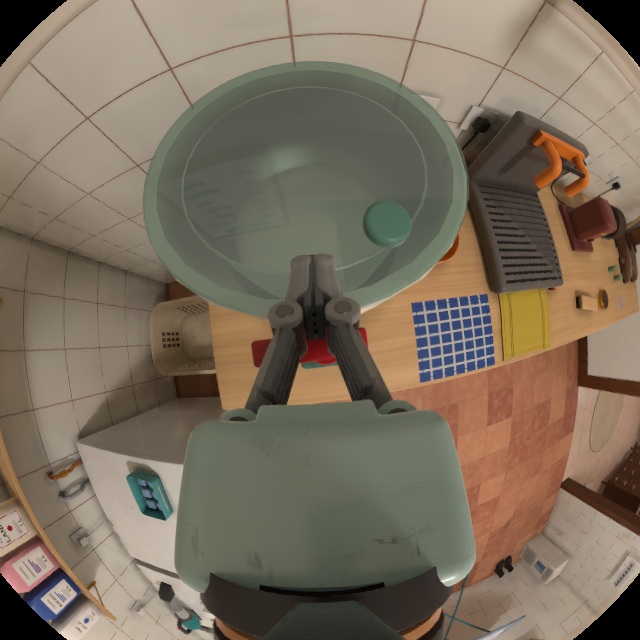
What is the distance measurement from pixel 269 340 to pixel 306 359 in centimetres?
2.6

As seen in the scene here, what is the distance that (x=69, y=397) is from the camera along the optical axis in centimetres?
55.2

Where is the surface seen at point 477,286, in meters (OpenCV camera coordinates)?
(0.388, -0.083, 0.516)

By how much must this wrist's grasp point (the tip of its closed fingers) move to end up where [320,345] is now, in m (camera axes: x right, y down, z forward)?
(0.004, 0.035, 0.017)

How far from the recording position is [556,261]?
1.531 ft

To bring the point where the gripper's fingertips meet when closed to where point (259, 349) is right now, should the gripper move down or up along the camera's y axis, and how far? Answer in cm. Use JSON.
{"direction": "down", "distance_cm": 3.8}

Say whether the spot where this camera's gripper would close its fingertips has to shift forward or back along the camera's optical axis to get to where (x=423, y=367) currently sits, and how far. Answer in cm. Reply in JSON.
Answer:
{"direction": "forward", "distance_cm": 37.3}

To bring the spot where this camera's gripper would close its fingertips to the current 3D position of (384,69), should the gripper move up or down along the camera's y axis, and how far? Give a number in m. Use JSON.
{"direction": "up", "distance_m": 0.430}

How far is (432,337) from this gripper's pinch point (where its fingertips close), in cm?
45.9

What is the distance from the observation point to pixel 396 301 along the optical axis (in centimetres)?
51.7

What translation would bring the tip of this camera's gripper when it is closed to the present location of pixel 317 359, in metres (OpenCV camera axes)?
(0.002, 0.044, 0.017)

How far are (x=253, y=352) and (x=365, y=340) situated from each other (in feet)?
0.235

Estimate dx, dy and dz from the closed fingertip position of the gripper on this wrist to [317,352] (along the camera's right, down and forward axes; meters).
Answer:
(0.002, 0.039, 0.017)

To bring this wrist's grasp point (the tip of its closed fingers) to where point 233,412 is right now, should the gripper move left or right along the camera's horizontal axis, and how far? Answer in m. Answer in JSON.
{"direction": "left", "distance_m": 0.024}

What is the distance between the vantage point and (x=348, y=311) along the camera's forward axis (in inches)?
3.90

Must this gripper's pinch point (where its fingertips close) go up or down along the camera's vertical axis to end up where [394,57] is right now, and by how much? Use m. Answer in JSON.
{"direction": "up", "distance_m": 0.433}

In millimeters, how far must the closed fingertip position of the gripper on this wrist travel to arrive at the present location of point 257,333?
408

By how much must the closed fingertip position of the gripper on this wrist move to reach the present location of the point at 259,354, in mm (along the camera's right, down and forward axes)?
(-35, 41, 17)

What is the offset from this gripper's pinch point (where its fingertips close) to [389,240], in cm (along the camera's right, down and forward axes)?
(4.6, -3.0, 0.7)
